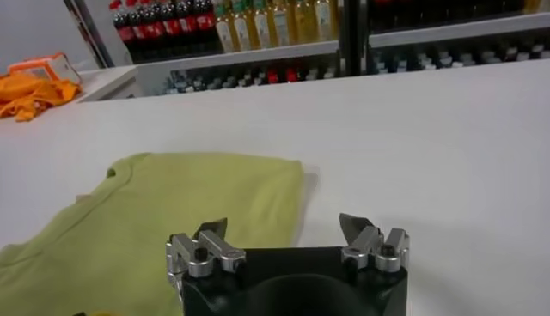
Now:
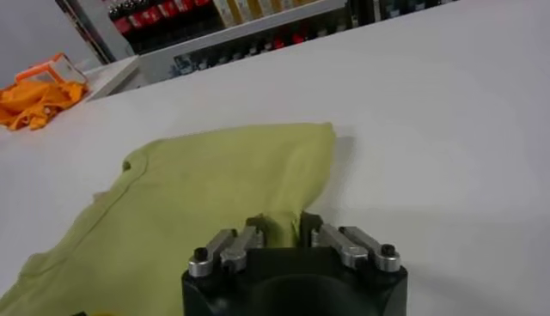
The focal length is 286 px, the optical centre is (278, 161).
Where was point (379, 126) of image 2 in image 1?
[341, 169]
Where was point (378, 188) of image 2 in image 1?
[331, 223]
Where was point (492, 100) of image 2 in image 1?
[434, 161]
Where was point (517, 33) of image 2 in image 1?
[464, 108]
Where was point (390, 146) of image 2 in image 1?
[347, 188]
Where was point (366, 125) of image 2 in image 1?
[331, 167]
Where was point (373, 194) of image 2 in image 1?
[325, 227]
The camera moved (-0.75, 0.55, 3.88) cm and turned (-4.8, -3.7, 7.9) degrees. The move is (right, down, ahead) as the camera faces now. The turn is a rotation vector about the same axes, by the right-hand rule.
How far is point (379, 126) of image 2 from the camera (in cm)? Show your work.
Same point in image 1: (341, 169)
Lens distortion: small
With the camera's turn undone = (341, 169) rotated by (4.8, 3.7, -7.9) degrees = (360, 135)
Parallax in x = 360 − 379 = -19 px
Pixels from centre = 360 − 278 = 82 px
Depth = (focal length × move right − pixels from centre × move ahead) / parallax = (286 × (-0.75) − 82 × 3.88) / (-19) = (-214.5 − 318.16) / (-19) = -532.66 / (-19) = 28.0 cm
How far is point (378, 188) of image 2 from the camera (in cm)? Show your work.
Same point in image 1: (331, 223)
Lens distortion: small
With the camera's turn undone = (331, 223) rotated by (4.8, 3.7, -7.9) degrees = (356, 190)
Parallax in x = 356 − 378 = -22 px
Pixels from centre = 356 − 278 = 78 px
Depth = (focal length × move right − pixels from centre × move ahead) / parallax = (286 × (-0.75) − 78 × 3.88) / (-22) = (-214.5 − 302.64) / (-22) = -517.14 / (-22) = 23.5 cm
